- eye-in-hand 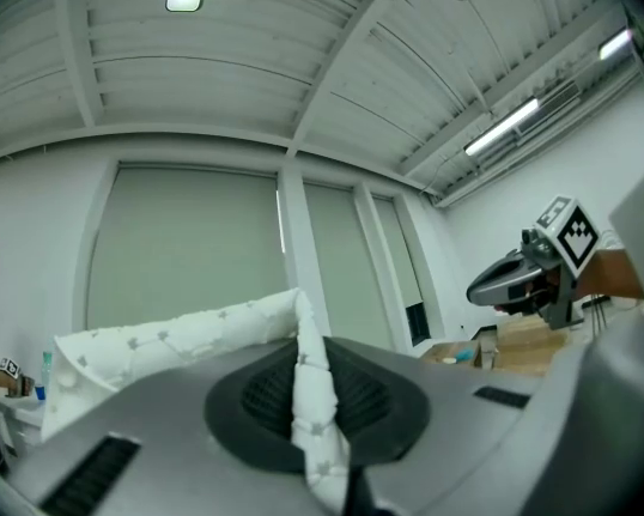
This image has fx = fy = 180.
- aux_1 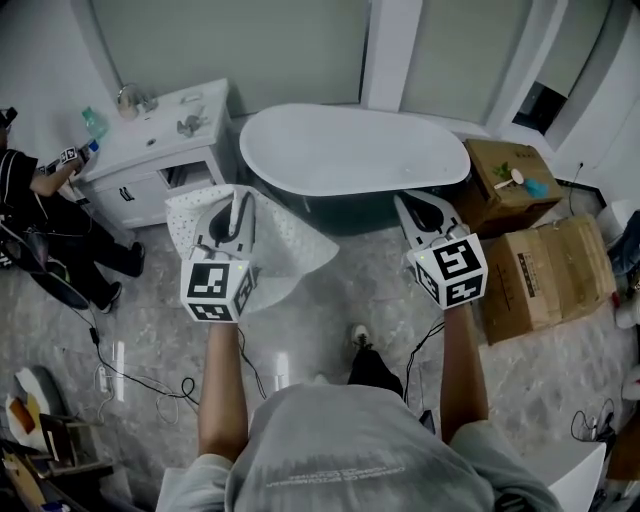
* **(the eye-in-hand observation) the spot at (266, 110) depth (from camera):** 125cm.
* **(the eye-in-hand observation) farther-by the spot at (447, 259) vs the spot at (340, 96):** 136cm.
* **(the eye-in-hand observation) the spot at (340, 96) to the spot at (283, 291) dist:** 177cm.
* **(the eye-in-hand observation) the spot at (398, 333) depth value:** 171cm.
